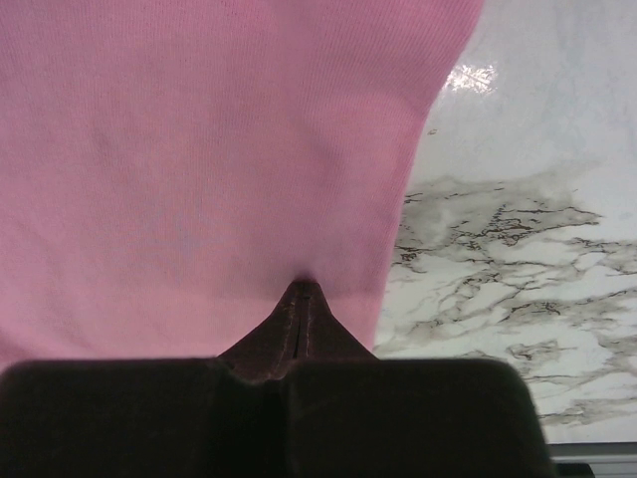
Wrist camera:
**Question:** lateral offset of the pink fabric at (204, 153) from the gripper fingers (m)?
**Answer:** left by 0.027 metres

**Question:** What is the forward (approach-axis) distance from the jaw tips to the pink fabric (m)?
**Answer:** about 0.008 metres

